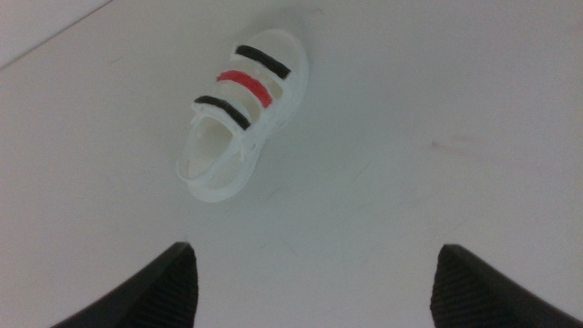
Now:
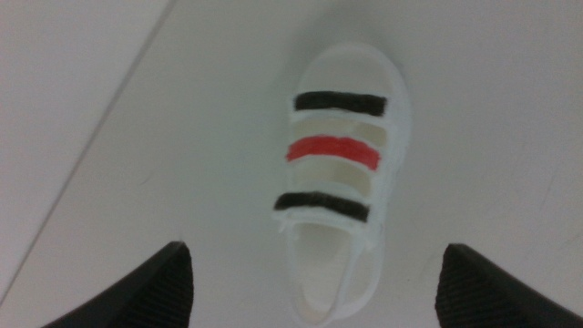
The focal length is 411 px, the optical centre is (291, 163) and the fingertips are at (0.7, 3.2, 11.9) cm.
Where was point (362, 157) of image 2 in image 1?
[261, 96]
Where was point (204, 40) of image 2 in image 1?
out of view
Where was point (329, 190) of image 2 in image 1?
[232, 104]
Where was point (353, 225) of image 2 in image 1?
[237, 129]
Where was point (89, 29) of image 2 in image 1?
out of view
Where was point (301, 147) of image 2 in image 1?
[228, 74]
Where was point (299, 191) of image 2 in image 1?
[214, 97]
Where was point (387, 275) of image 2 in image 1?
[247, 189]
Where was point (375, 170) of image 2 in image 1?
[265, 109]
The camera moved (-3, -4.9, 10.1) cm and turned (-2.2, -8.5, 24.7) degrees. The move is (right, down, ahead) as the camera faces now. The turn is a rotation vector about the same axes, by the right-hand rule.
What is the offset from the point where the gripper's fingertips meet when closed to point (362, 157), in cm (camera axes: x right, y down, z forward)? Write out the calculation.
In image 1: (261, 96)
Lens distortion: small
Corrected for the turn = (261, 96) rotated by (2.2, 8.5, -24.7) degrees = (292, 86)
Shift in y = 86 - 157 = -71 px
Pixels from centre = 86 - 163 = -77 px
Depth = (focal length * move down - pixels from centre * move ahead) / shift = (411 * (-4.9) - (-77) * 10.1) / (-71) = (-2013.9 - (-777.7)) / (-71) = -1236.2 / (-71) = 17.4 cm
Right of the camera = (x - centre x) * depth / focal length = (362 - 291) * 17.4 / 411 = 3.0 cm
Down from the camera = (y - centre y) * depth / focal length = (157 - 163) * 17.4 / 411 = -0.3 cm
From the fingertips = (right, down, depth) - fingertips = (3.0, -0.3, 17.4) - (0.7, 3.2, 11.9) = (2.3, -3.5, 5.5) cm
Between the fingers? no
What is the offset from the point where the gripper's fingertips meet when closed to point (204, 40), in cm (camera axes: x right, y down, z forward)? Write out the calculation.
In image 1: out of view, so can't triangulate
Depth by eye ≈ 24.3 cm
Right of the camera = (x - centre x) * depth / focal length = (204 - 291) * 24.3 / 411 = -5.1 cm
Down from the camera = (y - centre y) * depth / focal length = (40 - 163) * 24.3 / 411 = -7.3 cm
From the fingertips = (right, down, depth) - fingertips = (-5.1, -7.3, 24.3) - (0.7, 3.2, 11.9) = (-5.8, -10.5, 12.4) cm
Between the fingers? no
